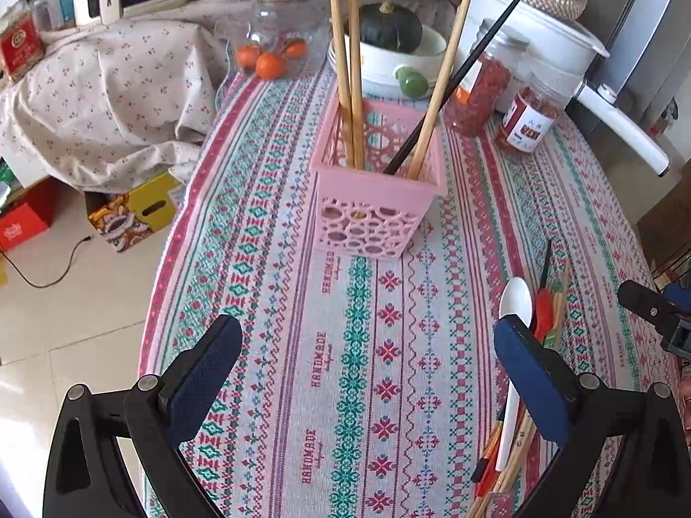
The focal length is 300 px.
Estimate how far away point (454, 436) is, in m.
0.175
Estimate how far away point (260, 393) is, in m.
0.174
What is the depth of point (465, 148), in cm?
34.6
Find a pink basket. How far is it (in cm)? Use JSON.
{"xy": [369, 213], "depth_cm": 19.3}
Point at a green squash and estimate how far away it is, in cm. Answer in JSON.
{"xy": [391, 26], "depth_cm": 30.5}
